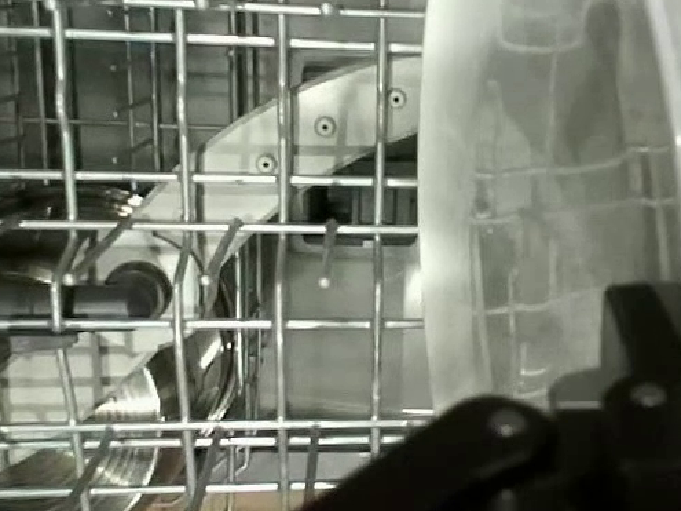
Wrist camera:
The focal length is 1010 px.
- How far off is the spot seen at (535, 132) from whoever took this picture?
- Close to 231 mm.
- If you stretched a string from the spot seen at (535, 132) straight to pixel (586, 90), how long would it be?
- It's about 30 mm.
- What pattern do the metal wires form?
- The wires cross each other to form a grid.
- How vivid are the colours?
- Muted, almost grey.
- Is pixel (603, 435) or pixel (40, 251) the nearer one?
- Pixel (603, 435) is closer.
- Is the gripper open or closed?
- Can't tell; only partly visible.
- Can you see whether pixel (548, 77) or pixel (639, 496) is farther from the camera?
- The more distant is pixel (548, 77).
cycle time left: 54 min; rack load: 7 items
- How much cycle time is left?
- There are 54 minutes left in the cycle.
